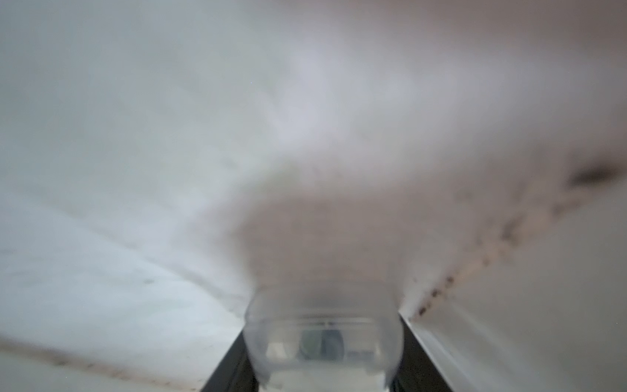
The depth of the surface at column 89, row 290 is 8 centimetres.
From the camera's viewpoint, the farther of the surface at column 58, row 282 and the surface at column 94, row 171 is the surface at column 58, row 282.
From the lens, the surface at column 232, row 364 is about 7 centimetres away.
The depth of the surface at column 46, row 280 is 7 centimetres.
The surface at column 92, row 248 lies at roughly 6 centimetres from the camera.
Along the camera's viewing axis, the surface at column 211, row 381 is 6 centimetres out.
